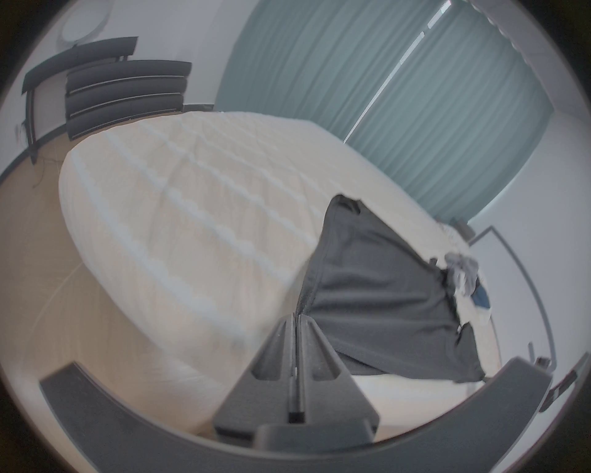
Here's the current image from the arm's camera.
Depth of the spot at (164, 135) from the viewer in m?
About 0.214m
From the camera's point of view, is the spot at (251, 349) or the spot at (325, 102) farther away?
The spot at (325, 102)
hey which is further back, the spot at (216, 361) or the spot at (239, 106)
The spot at (239, 106)
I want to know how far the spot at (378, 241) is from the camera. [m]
About 0.311m
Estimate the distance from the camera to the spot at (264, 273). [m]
About 0.167m
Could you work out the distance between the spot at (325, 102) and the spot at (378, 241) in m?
About 1.574m
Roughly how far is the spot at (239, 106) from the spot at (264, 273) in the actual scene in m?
About 2.153m
